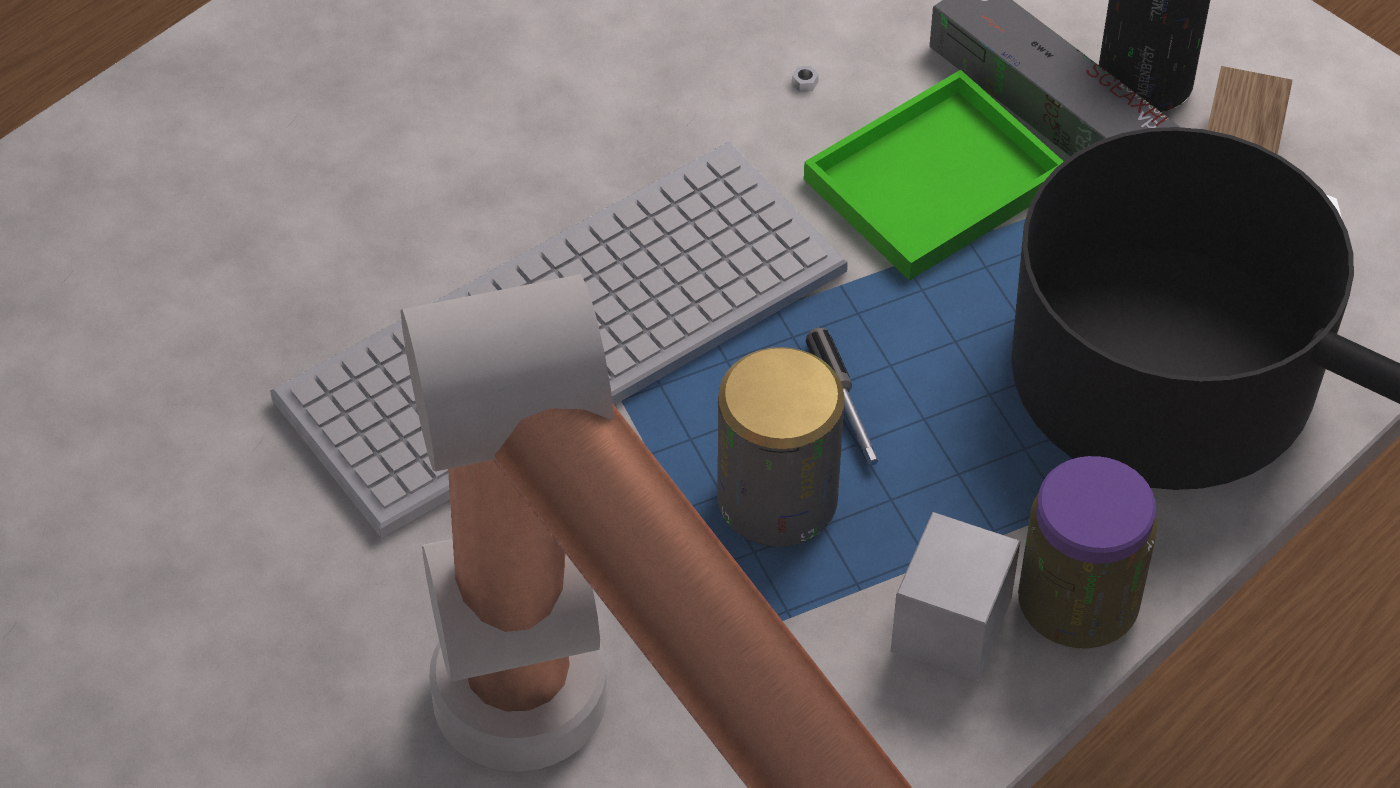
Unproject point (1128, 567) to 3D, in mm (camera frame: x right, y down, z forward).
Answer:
(245, 99, 1662)

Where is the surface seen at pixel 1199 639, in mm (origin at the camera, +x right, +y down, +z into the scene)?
(440, 216, 2567)

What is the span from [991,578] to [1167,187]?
0.33m

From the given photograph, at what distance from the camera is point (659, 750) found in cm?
168.9

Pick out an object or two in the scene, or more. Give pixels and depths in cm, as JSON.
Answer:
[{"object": "screwdriver", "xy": [832, 356], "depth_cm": 184.1}, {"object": "pot", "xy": [1183, 301], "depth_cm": 188.3}]

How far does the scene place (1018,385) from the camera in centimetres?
183.9

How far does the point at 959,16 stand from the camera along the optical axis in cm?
198.5

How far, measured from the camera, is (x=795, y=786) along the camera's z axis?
51.93 inches

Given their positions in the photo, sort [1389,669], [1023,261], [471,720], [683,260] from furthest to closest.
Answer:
[1389,669]
[683,260]
[1023,261]
[471,720]

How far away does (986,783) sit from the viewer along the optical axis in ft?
5.50

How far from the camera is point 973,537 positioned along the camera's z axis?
5.580 feet

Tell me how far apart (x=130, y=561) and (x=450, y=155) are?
1.224 feet

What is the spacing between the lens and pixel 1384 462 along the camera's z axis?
2.68 metres

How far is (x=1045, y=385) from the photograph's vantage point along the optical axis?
1789 mm

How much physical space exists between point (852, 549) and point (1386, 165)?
48.2 centimetres

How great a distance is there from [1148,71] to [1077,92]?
51 mm

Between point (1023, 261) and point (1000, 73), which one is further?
point (1000, 73)
